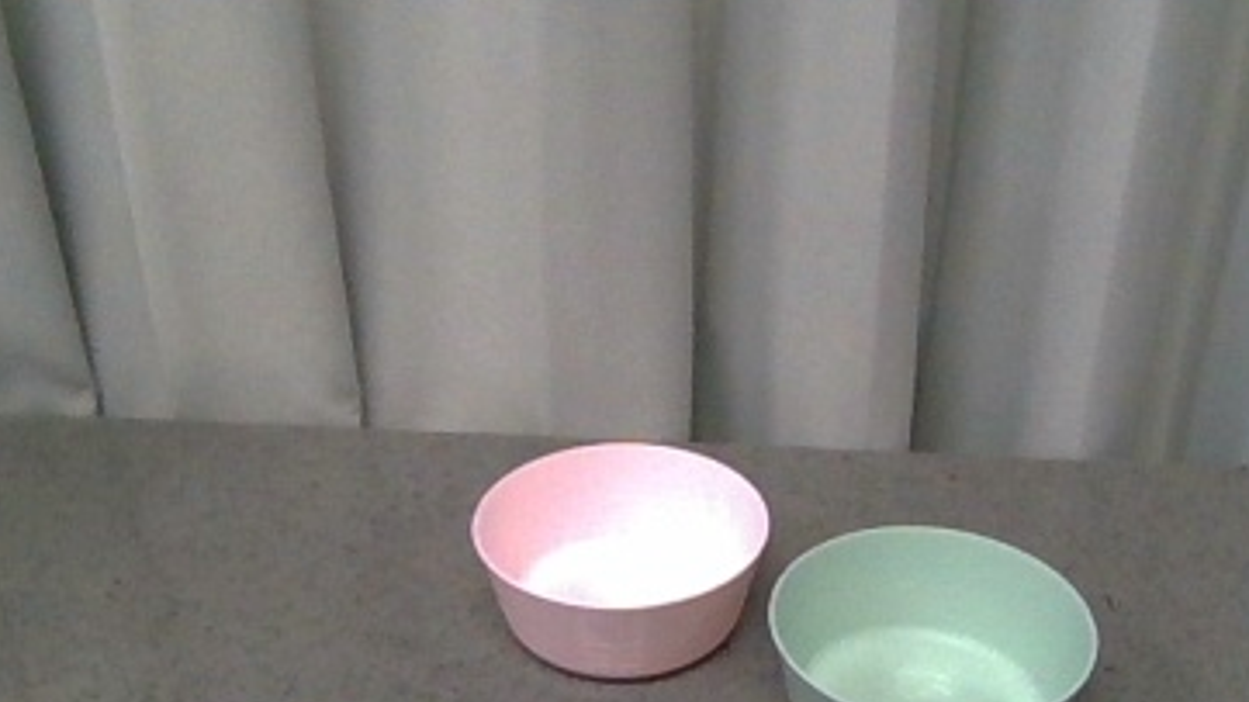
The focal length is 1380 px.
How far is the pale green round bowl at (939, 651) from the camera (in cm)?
50.9
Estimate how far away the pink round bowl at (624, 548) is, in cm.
56.8
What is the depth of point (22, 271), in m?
0.677
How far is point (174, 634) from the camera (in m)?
0.569
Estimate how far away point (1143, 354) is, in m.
0.701
